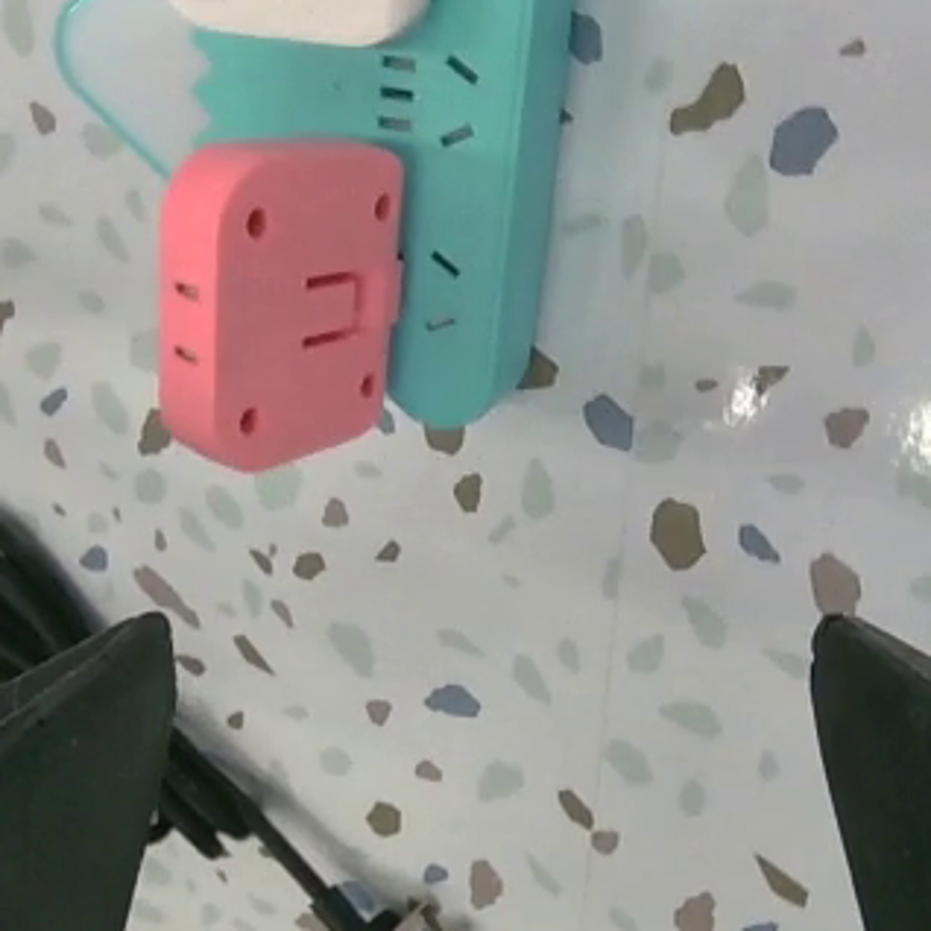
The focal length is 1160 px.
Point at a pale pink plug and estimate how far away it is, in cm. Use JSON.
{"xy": [279, 247], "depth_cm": 22.0}
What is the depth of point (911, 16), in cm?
22.4
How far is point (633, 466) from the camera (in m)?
0.289
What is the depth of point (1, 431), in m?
0.408
